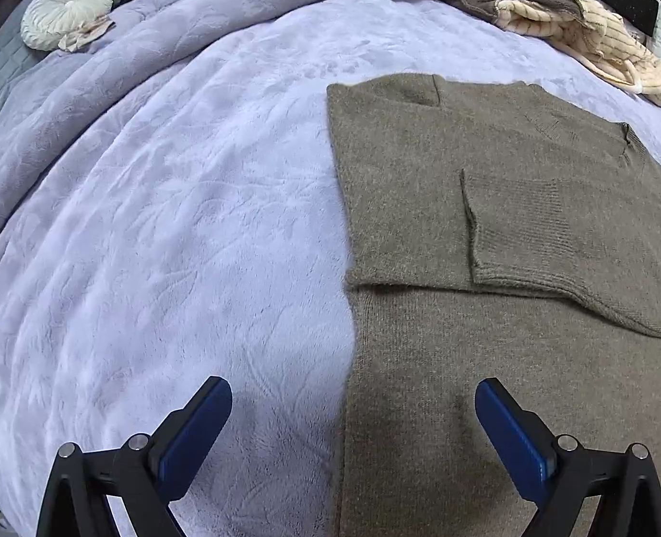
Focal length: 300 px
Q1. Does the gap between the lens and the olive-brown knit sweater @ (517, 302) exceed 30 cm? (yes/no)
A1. no

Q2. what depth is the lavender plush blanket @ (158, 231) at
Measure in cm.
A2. about 17.4 cm

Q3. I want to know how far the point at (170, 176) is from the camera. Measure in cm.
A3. about 18.8 cm

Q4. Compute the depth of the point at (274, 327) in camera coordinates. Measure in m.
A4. about 0.150 m

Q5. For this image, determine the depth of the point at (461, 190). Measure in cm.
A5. about 16.7 cm

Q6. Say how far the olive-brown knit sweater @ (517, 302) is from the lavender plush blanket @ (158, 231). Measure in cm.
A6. about 22.5 cm

